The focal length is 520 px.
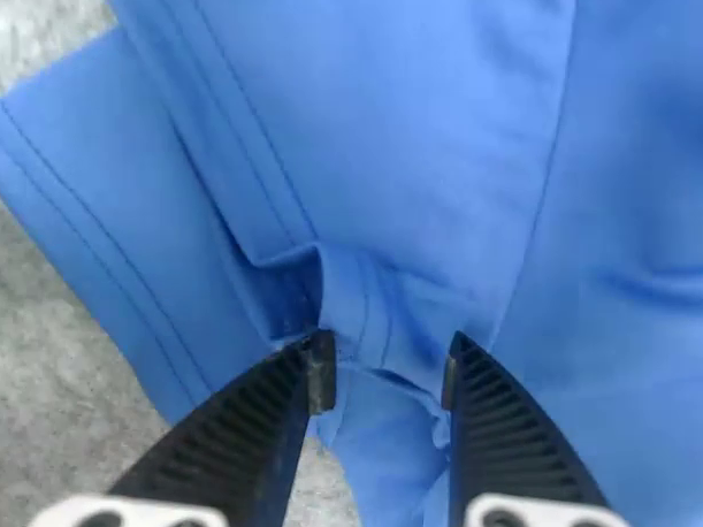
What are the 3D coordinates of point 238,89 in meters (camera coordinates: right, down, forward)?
(-0.026, -0.041, 0.123)

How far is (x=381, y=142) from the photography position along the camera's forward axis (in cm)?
12.8

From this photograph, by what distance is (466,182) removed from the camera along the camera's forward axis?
13.1 centimetres

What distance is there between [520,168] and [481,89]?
2.2 cm

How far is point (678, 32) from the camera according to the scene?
11.6cm

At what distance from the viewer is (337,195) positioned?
0.13 meters

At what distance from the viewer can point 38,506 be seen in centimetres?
18.0

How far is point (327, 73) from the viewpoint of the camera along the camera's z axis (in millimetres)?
122

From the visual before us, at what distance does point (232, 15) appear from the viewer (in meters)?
0.12

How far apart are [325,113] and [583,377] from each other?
102 mm

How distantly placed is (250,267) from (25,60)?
2.85 inches

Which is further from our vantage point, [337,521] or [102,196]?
[337,521]

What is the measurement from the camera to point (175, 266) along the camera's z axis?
139 mm

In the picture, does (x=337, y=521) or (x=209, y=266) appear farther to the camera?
(x=337, y=521)

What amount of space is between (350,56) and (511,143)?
0.146 ft

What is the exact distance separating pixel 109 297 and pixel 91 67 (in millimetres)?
58

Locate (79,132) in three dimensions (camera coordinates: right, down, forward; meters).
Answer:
(-0.064, -0.031, 0.125)

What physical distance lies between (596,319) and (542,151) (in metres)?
0.05

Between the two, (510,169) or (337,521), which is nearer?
(510,169)

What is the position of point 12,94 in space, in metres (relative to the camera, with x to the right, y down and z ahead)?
(-0.080, -0.040, 0.124)

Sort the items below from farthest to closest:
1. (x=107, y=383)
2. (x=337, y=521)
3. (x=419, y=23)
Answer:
(x=337, y=521)
(x=107, y=383)
(x=419, y=23)

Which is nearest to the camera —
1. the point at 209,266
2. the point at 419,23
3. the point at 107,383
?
the point at 419,23

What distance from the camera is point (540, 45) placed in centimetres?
12.0
